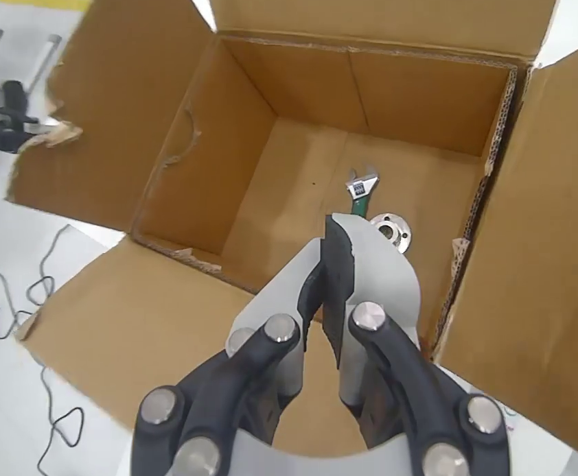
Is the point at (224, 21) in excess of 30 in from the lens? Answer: no
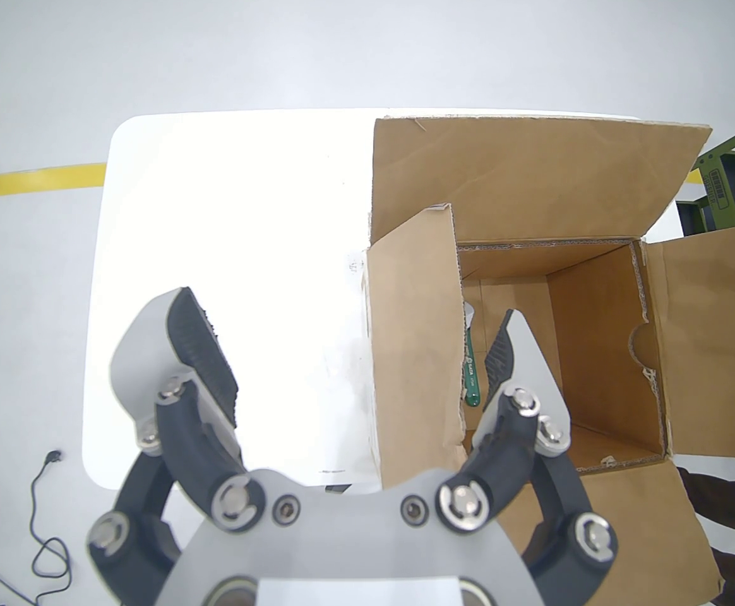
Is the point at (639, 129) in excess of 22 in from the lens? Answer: no
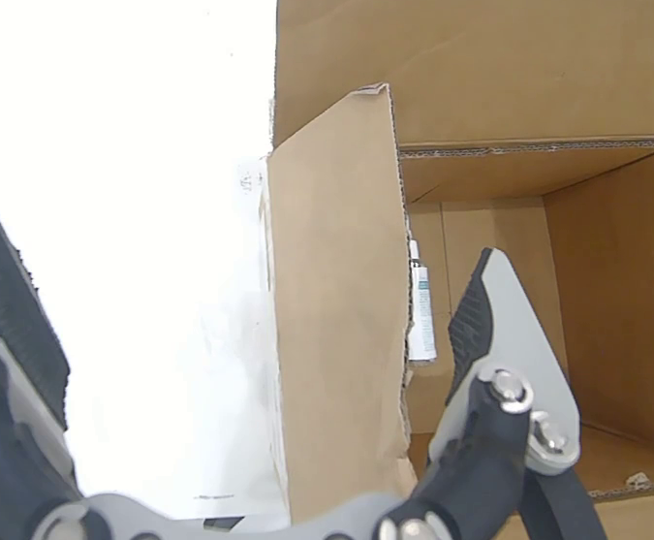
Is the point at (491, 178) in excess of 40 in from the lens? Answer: no
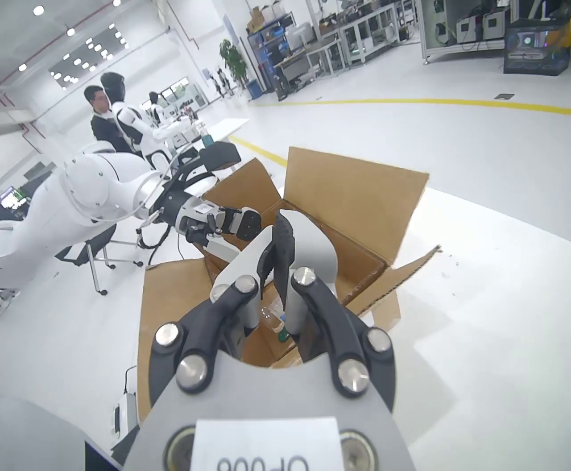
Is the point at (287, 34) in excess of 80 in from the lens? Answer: yes
